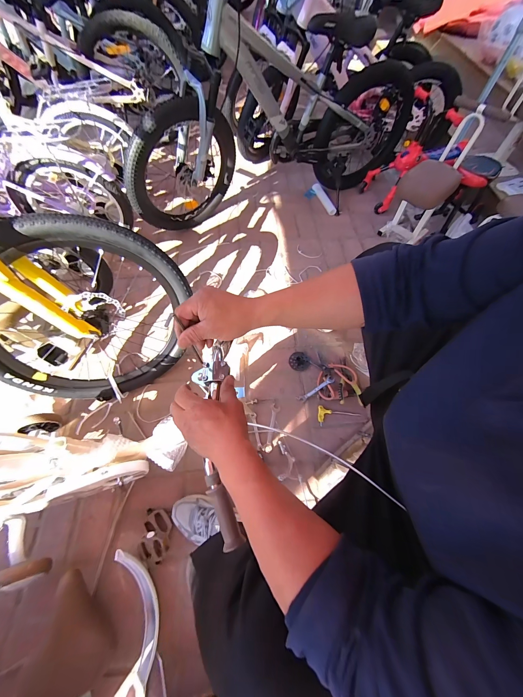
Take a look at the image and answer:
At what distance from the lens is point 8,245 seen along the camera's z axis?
1.756 feet

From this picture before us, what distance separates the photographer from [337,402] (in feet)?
2.82

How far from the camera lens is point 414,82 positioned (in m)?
1.09

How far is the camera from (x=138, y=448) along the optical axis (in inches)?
25.94

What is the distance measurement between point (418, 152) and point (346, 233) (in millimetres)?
463

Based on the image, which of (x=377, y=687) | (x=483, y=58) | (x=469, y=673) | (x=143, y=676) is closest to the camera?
(x=469, y=673)

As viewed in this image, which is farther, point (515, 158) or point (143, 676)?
point (515, 158)

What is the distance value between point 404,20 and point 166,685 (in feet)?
7.51

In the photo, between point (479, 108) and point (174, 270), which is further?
point (479, 108)

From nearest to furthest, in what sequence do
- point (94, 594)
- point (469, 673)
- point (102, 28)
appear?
point (469, 673), point (94, 594), point (102, 28)

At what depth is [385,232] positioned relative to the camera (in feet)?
3.96

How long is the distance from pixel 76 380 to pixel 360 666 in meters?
0.88

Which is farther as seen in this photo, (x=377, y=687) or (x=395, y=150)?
(x=395, y=150)

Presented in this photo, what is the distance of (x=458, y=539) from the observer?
190mm

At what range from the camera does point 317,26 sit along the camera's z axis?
798 millimetres

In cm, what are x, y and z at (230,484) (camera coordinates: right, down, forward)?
(-3.8, 17.2, 32.4)

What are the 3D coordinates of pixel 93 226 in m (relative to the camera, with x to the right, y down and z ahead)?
(-0.377, -0.275, 0.572)

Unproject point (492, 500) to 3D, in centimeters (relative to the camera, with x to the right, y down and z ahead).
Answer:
(17.6, 11.6, 18.9)

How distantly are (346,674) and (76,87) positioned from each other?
173.1cm

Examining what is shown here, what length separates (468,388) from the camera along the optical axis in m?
0.26

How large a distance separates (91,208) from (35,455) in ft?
3.19

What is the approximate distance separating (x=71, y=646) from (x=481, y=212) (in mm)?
1972

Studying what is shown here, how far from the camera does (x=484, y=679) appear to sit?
15.1cm
